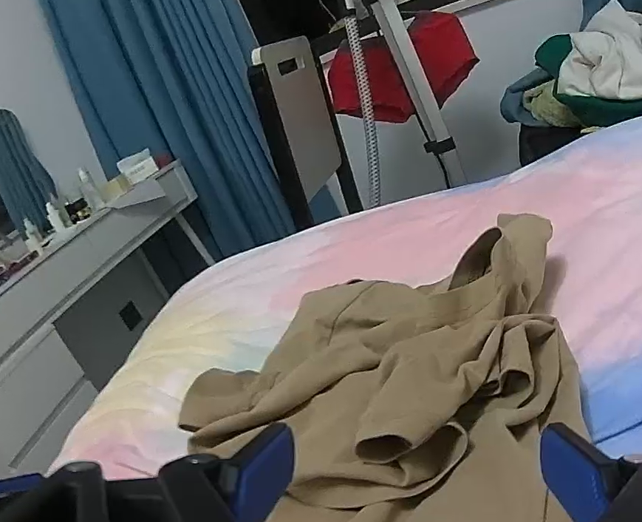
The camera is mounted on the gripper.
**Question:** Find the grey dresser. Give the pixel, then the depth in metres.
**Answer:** 38,325, 1.33 meters

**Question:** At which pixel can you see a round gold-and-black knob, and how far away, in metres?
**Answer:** no round gold-and-black knob in view

